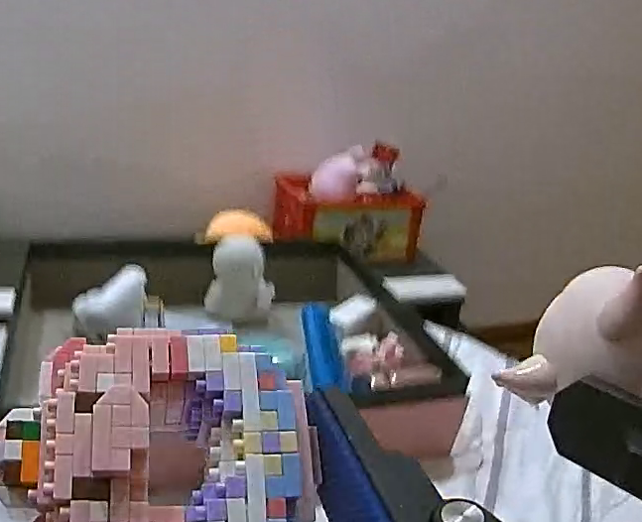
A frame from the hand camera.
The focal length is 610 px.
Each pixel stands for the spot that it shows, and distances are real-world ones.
straight-line distance point (x=267, y=192) to point (x=383, y=93)	0.40m
lens-to-point (x=491, y=84) distance	1.67m
distance between point (x=97, y=205) and point (x=491, y=84)	1.14m
point (x=97, y=205) depth value	1.40m
distance from camera to point (x=383, y=93)	1.56m
larger camera distance point (x=490, y=297) or point (x=267, y=192)	point (x=490, y=297)
